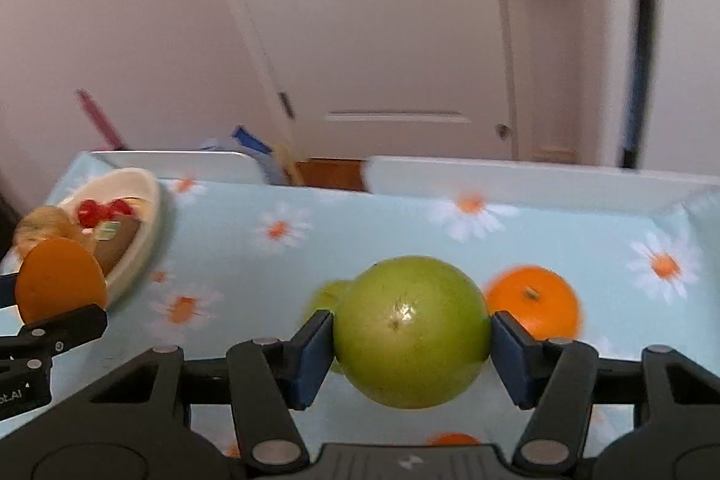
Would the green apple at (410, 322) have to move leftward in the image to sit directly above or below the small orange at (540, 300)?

no

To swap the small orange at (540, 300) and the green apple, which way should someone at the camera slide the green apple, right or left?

right

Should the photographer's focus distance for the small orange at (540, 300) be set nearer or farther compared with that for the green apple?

farther

